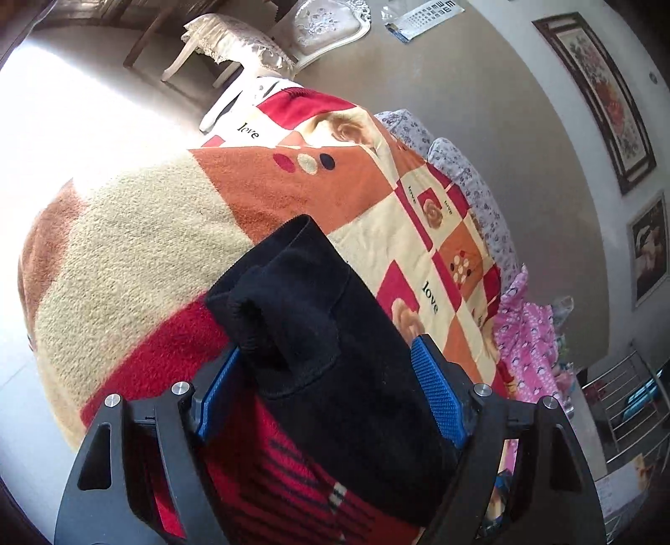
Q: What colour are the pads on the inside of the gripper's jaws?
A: Blue
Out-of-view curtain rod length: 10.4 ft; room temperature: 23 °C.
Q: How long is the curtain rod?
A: The curtain rod is 10.4 ft long.
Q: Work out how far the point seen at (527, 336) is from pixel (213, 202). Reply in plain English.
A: It comes to 168.7 centimeters.
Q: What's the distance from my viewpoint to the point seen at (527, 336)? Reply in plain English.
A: That's 119.3 centimeters.
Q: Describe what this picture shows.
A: A two-jawed gripper is over a bed with a patterned blanket and a folded dark piece of fabric on it, in a room with framed pictures on the wall.
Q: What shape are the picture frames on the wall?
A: The picture frames are rectangular.
